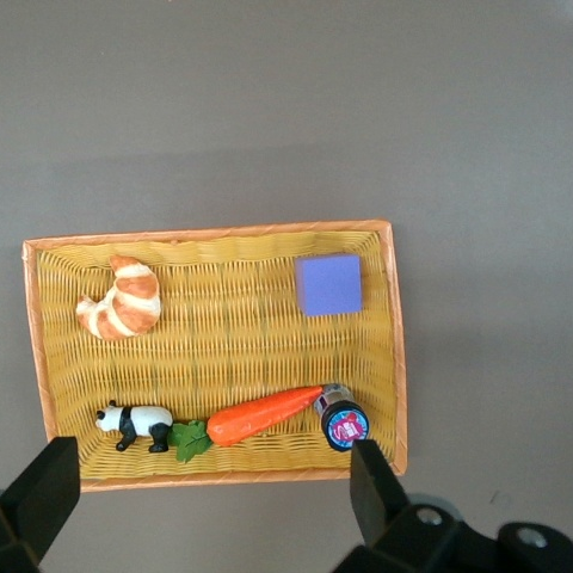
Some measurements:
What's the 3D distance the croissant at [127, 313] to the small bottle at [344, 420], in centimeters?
25.8 cm.

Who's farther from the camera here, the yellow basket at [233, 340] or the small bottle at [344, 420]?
The yellow basket.

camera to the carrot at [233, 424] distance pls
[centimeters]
53.4 cm.

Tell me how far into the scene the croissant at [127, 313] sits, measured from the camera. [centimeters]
50.6 cm.

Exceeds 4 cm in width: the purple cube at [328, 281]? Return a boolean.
True

